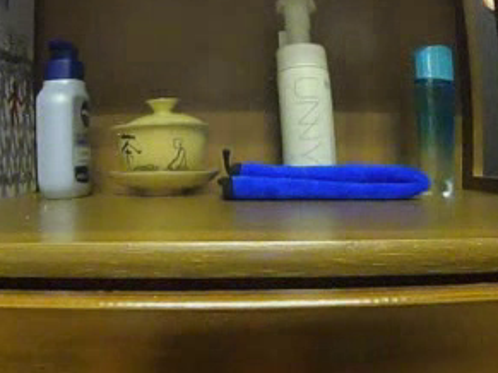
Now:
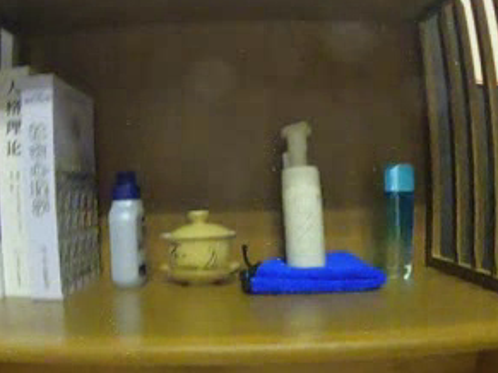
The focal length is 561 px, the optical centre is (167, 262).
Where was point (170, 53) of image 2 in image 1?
out of view
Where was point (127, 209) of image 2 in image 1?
[62, 90]
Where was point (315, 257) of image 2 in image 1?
[323, 156]
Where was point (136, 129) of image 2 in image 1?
[92, 22]
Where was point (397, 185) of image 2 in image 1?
[432, 71]
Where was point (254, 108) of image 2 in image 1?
out of view
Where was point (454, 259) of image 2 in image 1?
out of view
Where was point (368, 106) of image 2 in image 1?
out of view
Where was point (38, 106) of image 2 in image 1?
out of view
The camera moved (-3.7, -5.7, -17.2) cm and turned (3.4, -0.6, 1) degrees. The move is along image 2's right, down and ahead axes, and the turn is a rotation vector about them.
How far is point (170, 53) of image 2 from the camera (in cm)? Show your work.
Match in image 1: out of view, so can't triangulate
Depth by eye ≈ 67.7 cm
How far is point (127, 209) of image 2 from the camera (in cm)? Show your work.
Match in image 1: (62, 90)
Lens distortion: too large to triangulate
Depth by eye ≈ 58.8 cm
